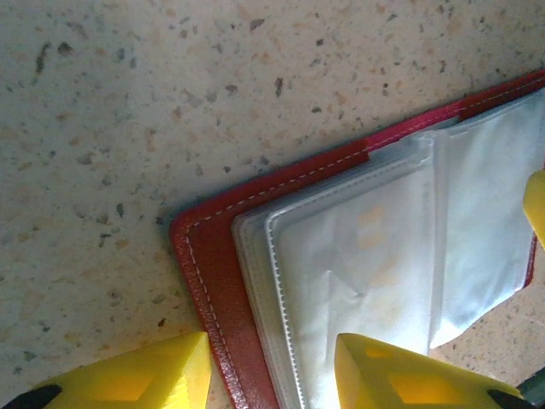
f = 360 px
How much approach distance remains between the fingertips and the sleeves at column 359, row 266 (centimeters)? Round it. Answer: About 2 centimeters along the axis.
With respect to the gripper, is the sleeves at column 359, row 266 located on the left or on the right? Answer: Pretty sure it's right.
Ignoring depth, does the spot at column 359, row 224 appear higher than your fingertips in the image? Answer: Yes.
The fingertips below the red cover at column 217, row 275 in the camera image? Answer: Yes.
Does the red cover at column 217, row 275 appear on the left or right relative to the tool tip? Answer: Left.
